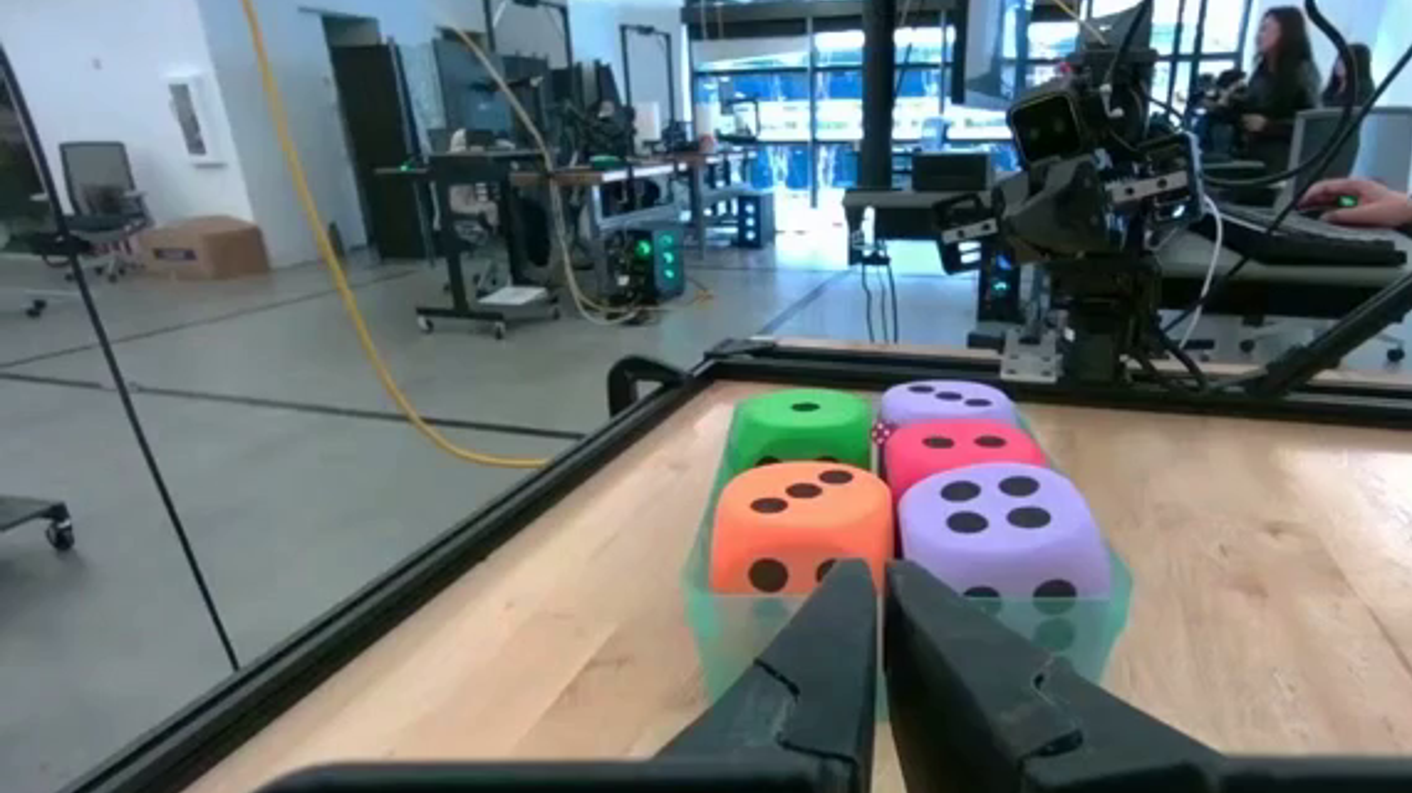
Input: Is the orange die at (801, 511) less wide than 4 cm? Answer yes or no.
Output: No
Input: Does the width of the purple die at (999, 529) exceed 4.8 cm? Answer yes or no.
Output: Yes
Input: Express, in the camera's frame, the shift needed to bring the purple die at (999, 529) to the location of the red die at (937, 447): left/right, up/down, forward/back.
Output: Left by 0.8 cm, up by 3.3 cm, forward by 9.9 cm
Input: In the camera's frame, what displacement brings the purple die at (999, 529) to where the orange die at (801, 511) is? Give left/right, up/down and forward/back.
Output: Left by 8.0 cm, up by 0.5 cm, forward by 2.7 cm
